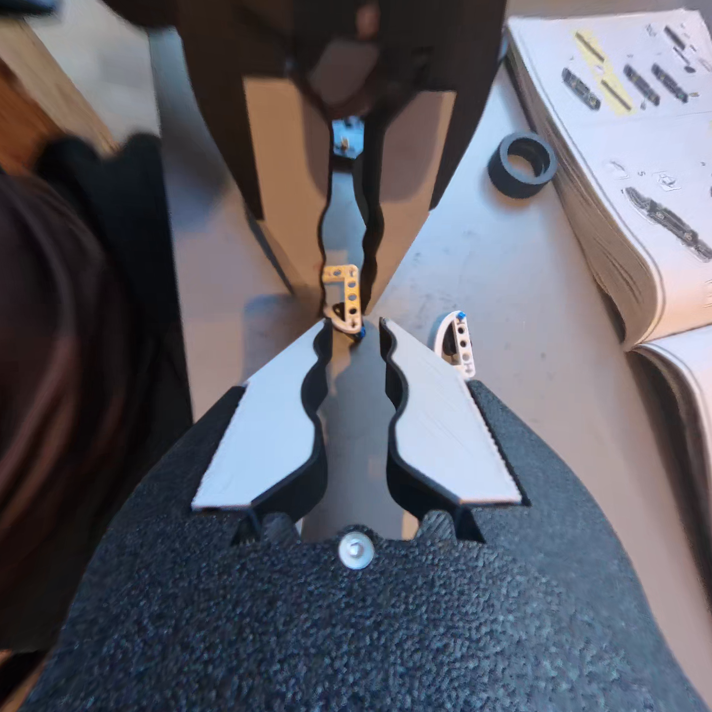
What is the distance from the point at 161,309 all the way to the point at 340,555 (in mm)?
281

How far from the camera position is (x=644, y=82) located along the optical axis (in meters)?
0.232

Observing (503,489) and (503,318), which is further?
(503,318)

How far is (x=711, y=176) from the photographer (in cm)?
21.0

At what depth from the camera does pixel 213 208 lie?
187 millimetres

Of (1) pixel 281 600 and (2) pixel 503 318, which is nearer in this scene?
(1) pixel 281 600

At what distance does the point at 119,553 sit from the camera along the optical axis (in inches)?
2.18

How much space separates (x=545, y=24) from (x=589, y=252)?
185mm

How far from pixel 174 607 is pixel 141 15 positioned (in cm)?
22.2

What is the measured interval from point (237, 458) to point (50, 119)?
948mm

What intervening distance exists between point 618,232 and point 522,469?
0.198m

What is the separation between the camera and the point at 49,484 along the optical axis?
0.183 metres

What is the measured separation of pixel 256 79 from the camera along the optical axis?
0.086 meters

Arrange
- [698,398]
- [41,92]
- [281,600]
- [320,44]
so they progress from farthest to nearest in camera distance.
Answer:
[41,92]
[698,398]
[320,44]
[281,600]

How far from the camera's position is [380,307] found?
189 millimetres

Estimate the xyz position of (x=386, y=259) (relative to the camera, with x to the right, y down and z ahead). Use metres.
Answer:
(0.014, -0.045, 0.142)

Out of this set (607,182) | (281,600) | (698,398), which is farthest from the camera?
(607,182)

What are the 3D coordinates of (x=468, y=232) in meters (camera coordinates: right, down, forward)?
(0.076, -0.084, 0.205)

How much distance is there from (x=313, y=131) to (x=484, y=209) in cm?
15.4

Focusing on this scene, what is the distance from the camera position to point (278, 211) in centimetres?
11.3

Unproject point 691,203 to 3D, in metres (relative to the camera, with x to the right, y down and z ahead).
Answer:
(0.220, -0.100, 0.198)

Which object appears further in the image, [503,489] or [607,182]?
[607,182]

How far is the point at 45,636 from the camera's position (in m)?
0.198
